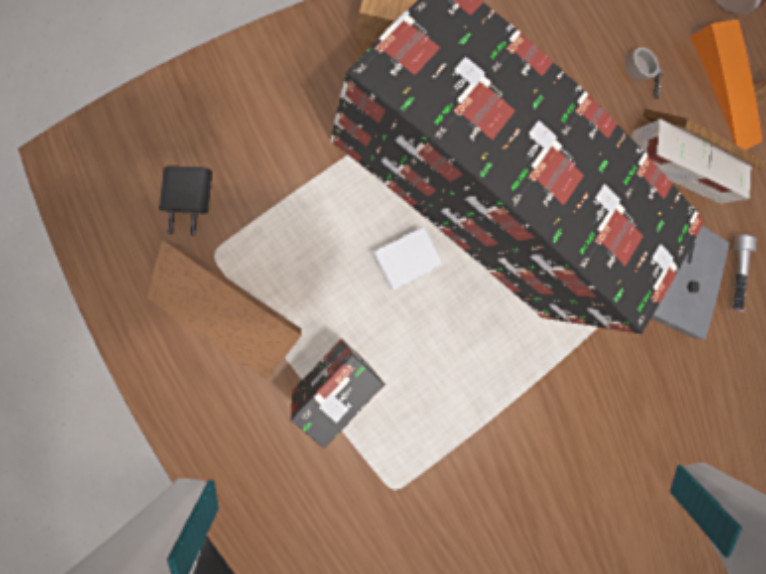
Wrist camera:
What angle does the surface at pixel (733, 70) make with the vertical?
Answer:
74°.
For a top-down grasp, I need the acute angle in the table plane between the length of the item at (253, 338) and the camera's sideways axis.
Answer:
34°.
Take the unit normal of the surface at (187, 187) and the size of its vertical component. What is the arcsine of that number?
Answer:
90°.
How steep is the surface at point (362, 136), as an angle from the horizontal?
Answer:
90°.
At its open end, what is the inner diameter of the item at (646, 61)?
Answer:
3 centimetres.
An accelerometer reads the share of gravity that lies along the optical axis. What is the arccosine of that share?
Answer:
9°.
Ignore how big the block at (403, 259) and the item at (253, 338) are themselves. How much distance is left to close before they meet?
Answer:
8 centimetres.
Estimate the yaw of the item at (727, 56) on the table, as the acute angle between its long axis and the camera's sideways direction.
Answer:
67°.
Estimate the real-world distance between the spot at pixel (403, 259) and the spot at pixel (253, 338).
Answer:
13 centimetres.
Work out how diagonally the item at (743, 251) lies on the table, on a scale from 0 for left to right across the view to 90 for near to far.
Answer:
82°.
